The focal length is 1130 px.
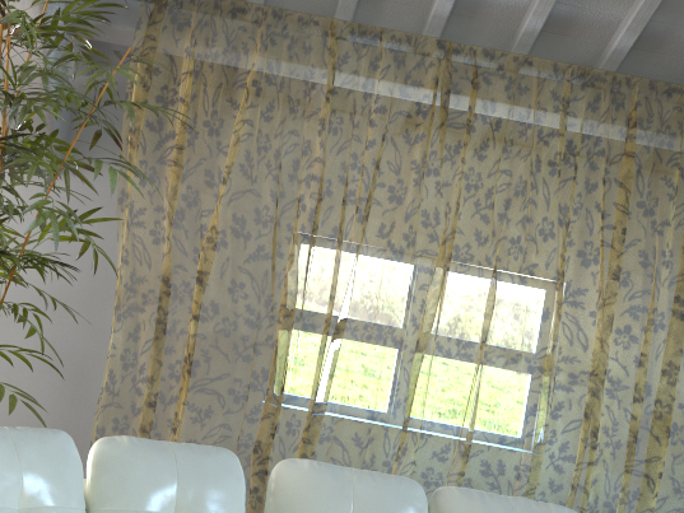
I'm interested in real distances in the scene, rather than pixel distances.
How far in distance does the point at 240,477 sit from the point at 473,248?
783cm

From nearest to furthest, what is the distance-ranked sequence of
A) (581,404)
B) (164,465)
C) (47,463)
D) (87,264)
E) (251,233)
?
(47,463) < (164,465) < (87,264) < (581,404) < (251,233)

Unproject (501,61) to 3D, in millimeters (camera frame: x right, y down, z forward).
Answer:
(1541, -1899, 11109)

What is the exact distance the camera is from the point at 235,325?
11086 mm

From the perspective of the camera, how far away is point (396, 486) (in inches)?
133

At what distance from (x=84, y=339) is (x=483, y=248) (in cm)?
553

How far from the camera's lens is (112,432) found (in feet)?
36.1

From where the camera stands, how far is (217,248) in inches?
441

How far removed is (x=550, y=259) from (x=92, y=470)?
8.25 metres

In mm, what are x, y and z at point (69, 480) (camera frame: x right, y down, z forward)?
(-729, 601, 3000)

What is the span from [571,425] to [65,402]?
5.92 meters

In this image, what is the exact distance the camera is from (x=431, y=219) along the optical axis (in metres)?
11.0

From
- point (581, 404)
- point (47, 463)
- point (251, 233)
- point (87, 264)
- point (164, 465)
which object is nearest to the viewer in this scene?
point (47, 463)

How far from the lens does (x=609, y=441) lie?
10.3 metres

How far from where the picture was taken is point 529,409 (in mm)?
9954

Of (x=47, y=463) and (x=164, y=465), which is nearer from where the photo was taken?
(x=47, y=463)

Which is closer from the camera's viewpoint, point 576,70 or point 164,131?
point 576,70

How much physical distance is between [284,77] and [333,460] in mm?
3877

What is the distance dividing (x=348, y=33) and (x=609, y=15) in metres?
6.29

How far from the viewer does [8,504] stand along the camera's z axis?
283 centimetres

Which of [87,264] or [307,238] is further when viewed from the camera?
[307,238]

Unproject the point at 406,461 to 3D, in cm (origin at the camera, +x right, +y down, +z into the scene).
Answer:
(57, 184, 1035)

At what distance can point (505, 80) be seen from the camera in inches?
432
